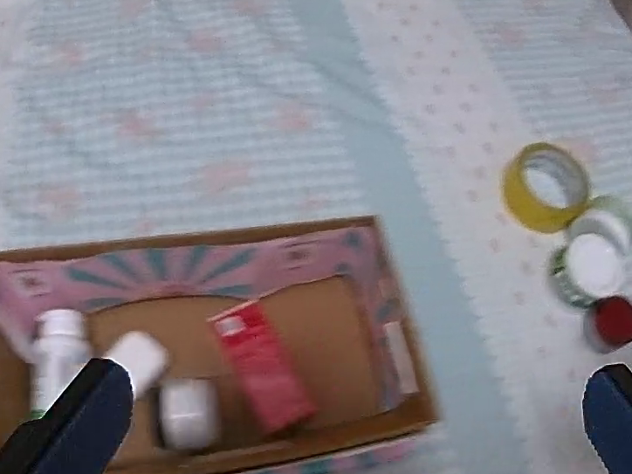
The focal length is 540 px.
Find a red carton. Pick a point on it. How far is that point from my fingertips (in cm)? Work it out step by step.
Where the fingertips would meet: at (360, 359), depth ≈ 13.1 cm
Red carton: at (262, 365), depth ≈ 38.8 cm
Ahead = object depth - fingertip depth = 38.8 - 13.1 = 25.7 cm
Right of the fingertips ≈ -7.4 cm
Down from the fingertips ≈ 7.4 cm
Straight-line distance = √(ahead² + right² + down²) = √(25.7² + (-7.4)² + 7.4²) = 27.7 cm
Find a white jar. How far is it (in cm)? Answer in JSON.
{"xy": [190, 415], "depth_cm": 35.4}
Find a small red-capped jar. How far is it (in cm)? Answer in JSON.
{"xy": [615, 323], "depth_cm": 47.2}
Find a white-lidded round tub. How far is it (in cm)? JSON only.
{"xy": [592, 266], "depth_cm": 48.4}
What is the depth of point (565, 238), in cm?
55.0
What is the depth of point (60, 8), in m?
0.57
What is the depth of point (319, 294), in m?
0.46
